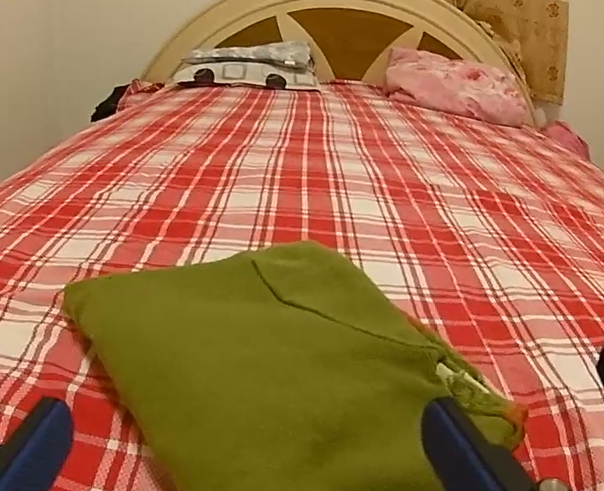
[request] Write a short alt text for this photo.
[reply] A folded green garment lies on a bed with a red and white plaid cover, in front of a gripper.
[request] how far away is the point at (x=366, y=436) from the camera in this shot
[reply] 20.8 cm, roughly.
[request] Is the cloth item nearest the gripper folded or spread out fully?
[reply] Folded
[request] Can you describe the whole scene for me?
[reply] The view looks along a bed covered in red and white plaid fabric towards a curved headboard with pillows in front of it. A folded green piece of clothing lies at the near end, and two dark blue gripper fingers show at the bottom. A patterned golden-brown cloth hangs at the upper right.
